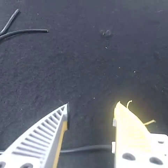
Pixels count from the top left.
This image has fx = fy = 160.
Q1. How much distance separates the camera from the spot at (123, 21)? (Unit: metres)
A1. 0.300 metres from the camera.

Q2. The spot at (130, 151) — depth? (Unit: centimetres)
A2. It's 7.7 centimetres away.

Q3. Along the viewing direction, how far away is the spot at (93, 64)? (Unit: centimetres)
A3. That's 24.1 centimetres.

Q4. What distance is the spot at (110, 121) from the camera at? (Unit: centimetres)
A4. The depth is 19.1 centimetres.

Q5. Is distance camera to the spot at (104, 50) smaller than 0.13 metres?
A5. no

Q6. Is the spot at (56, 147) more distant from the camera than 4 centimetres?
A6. yes

